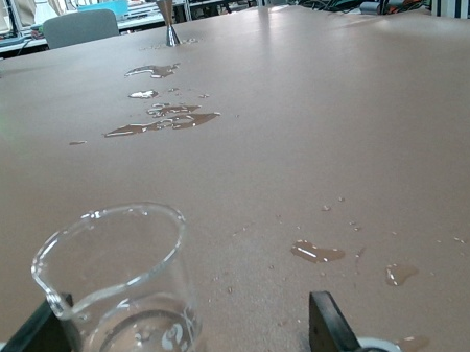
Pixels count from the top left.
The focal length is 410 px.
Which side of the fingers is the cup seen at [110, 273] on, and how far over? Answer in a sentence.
Lining my fingers up with the cup seen at [110, 273] takes a sideways move of 3.0 centimetres left.
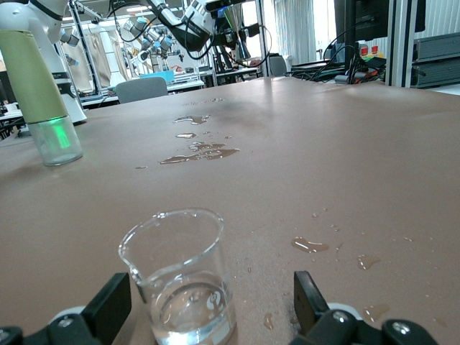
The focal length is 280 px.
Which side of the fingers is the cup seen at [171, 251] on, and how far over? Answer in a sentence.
Lining my fingers up with the cup seen at [171, 251] takes a sideways move of 2.2 centimetres left.
